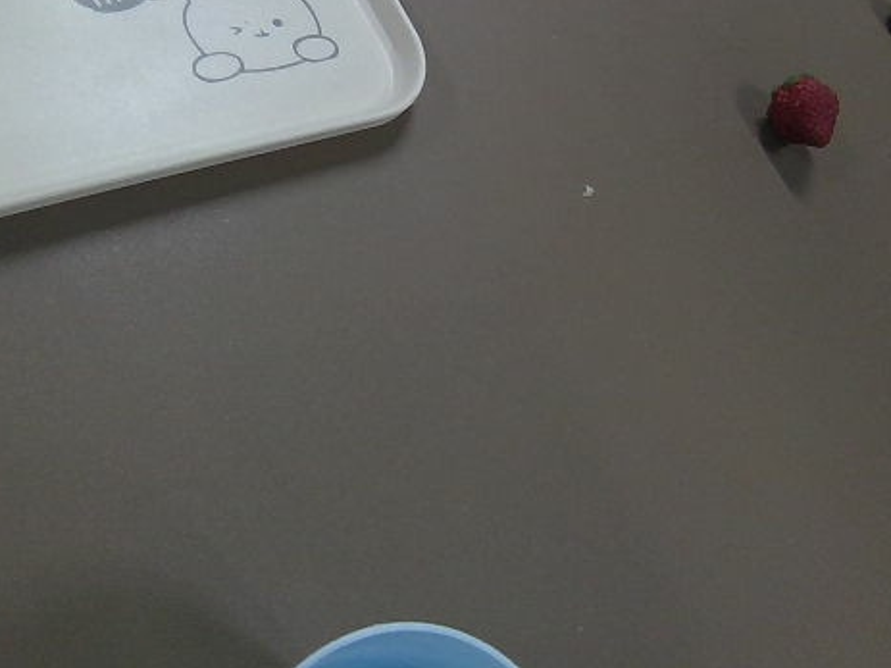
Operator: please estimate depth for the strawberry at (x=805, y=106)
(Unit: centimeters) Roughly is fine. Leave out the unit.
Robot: 42
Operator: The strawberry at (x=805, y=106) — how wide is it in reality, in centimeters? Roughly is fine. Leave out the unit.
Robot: 3
